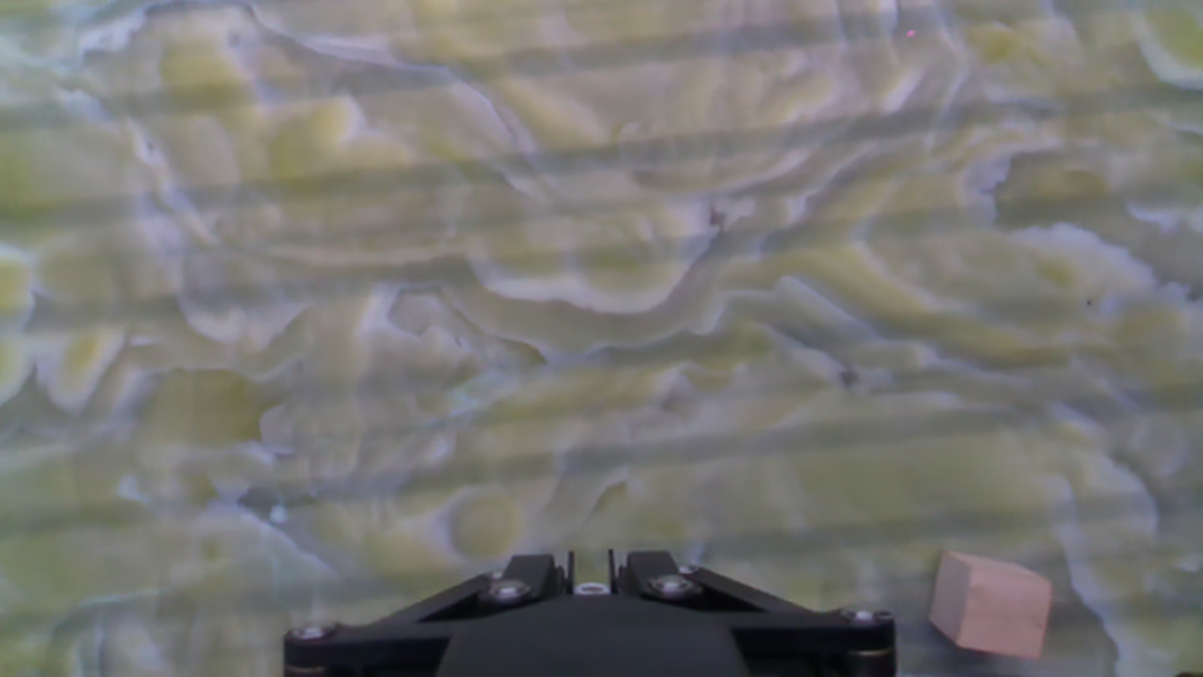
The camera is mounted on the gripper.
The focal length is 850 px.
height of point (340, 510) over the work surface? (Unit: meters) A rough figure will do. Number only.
0.00
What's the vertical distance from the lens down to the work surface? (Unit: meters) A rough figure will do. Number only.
0.33
